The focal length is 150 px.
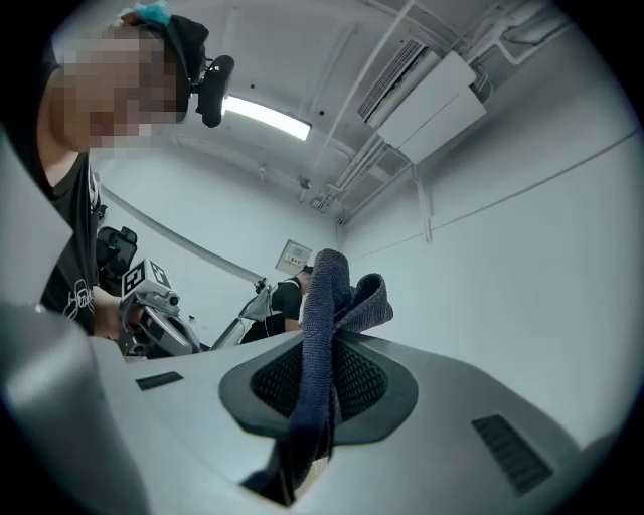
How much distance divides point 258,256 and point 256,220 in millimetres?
635

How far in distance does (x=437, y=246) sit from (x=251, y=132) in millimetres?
2989

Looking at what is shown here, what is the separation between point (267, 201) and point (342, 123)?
1.762 meters

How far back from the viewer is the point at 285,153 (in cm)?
220.8

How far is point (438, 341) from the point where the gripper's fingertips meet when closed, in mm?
964

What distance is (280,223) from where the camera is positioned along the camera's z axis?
258.3 cm

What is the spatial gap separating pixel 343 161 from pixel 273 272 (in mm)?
2042

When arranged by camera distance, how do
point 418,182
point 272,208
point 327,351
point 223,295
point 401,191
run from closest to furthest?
point 327,351
point 418,182
point 401,191
point 223,295
point 272,208

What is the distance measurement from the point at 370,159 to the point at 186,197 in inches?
120.39

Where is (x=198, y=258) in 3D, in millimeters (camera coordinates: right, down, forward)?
(-2014, 34, 2090)

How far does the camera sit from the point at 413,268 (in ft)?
3.619

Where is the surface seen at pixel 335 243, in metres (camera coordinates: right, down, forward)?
(0.270, -0.229, 2.859)

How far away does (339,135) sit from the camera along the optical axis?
1712 millimetres

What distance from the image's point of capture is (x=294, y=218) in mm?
2687

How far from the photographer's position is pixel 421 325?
0.816 meters

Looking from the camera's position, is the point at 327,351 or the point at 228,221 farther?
the point at 228,221

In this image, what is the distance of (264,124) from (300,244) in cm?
206.6

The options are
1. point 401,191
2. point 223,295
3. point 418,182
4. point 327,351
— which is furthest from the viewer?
point 223,295

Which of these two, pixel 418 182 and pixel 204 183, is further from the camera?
pixel 204 183

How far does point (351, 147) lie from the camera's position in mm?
1736

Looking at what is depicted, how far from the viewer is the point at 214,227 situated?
2193 mm

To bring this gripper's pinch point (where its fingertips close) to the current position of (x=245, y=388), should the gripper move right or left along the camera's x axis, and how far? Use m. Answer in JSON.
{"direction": "left", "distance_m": 0.025}

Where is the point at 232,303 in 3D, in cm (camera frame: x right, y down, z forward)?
(-141.0, 75.7, 215.9)

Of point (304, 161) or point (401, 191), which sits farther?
point (304, 161)

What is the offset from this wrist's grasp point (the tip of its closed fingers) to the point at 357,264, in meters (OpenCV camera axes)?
(0.488, 0.055, 1.864)

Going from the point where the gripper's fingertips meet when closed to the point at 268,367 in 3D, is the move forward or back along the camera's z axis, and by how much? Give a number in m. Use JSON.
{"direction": "back", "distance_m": 0.044}

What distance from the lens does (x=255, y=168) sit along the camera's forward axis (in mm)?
2406
